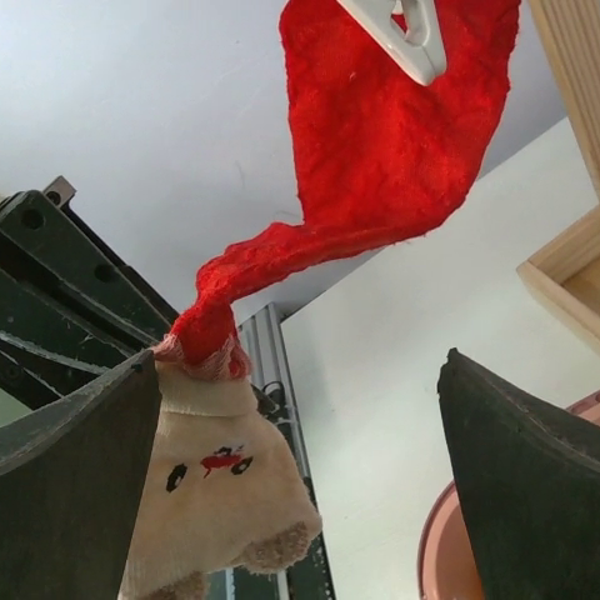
Is the sock at <225, 468> left of the claw? Answer yes or no.
Yes
To avoid a collision with the white clip at <416, 49>, should the gripper sidestep left or right?
Left
Suppose the gripper extends 100 mm forward. Do the fingertips end up short of the point level with the white clip at <416, 49>? Answer yes or no.
No
With the sock at <225, 468> as the reference, is the white clip at <416, 49> down or up on screen?
Up
